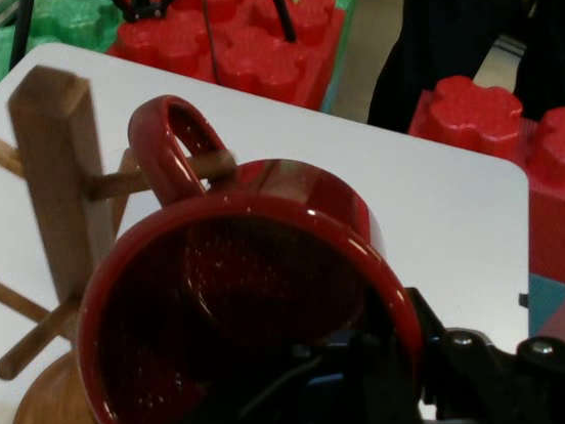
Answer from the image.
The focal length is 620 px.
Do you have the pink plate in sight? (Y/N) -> N
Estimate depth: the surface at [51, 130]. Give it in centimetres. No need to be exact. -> The surface at [51, 130] sits about 22 centimetres away.
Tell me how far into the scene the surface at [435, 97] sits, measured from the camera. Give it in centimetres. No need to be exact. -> Around 84 centimetres.
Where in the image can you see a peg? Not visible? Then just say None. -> [122, 184]
